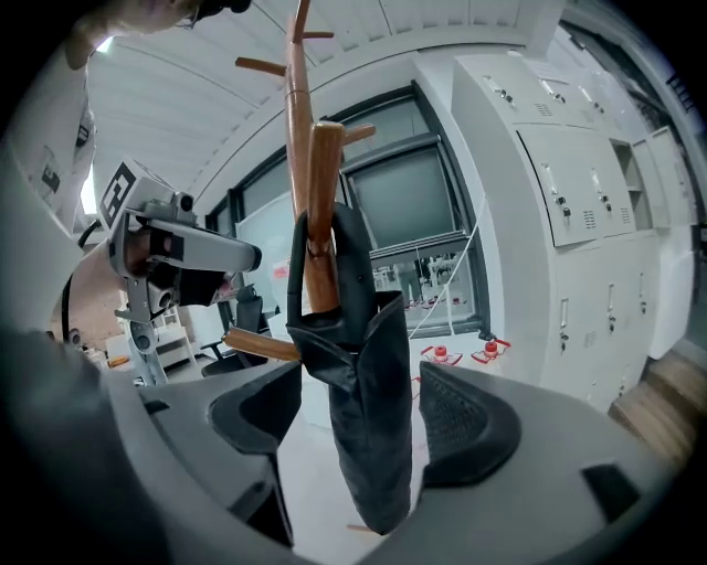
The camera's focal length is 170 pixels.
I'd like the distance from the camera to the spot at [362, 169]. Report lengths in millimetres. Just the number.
1262
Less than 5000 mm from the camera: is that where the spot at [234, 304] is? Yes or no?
yes
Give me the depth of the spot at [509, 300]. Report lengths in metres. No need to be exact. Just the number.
0.66
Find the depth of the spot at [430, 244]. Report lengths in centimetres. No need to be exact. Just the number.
113
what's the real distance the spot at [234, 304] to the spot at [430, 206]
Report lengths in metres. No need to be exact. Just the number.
2.90
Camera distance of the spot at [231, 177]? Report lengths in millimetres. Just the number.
1710
